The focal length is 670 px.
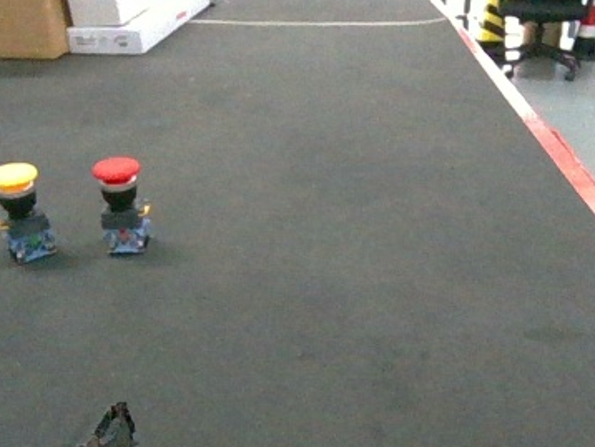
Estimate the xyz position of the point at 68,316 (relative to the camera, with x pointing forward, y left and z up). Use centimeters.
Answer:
(50.7, 17.1, -7.1)

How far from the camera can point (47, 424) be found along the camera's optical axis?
1.333 feet

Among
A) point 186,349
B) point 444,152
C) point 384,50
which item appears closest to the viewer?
point 186,349

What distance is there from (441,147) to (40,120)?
1.766ft

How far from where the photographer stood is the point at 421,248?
60.0 cm

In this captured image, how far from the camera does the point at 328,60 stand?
1.216 m

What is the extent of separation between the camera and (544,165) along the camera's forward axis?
783 mm

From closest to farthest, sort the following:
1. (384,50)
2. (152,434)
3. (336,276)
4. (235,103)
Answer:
(152,434) < (336,276) < (235,103) < (384,50)

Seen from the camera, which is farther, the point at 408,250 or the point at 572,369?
the point at 408,250

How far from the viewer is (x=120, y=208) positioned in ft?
1.875

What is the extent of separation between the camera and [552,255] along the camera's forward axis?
1.922ft

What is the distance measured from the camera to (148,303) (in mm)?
521

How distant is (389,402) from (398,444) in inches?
1.38

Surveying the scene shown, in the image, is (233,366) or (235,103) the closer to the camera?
(233,366)

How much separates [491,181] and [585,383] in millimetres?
348

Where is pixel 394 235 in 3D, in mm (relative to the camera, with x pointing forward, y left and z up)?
(625, -91, -12)

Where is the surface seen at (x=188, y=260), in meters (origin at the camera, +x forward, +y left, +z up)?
(0.581, 0.093, -0.032)

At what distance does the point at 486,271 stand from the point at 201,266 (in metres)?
0.241

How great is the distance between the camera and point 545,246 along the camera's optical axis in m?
0.600

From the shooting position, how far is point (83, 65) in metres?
1.198

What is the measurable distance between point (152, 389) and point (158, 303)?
0.333 ft

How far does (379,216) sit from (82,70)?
2.342 ft

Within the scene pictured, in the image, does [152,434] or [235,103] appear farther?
[235,103]
